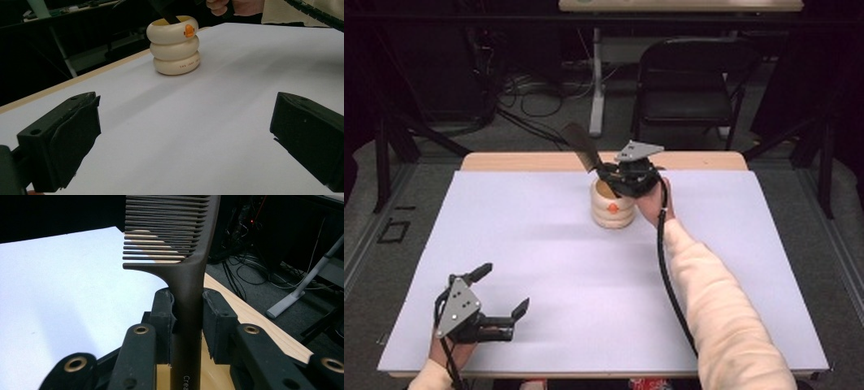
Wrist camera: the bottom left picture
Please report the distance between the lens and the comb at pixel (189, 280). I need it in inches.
around 3.3 in
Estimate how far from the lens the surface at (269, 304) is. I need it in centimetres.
around 127.4 cm
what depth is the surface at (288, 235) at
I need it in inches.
around 48.0 in
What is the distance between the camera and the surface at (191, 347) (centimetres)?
around 9.0 cm
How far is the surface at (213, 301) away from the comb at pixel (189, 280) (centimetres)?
around 1.5 cm
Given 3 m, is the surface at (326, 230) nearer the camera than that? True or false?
true
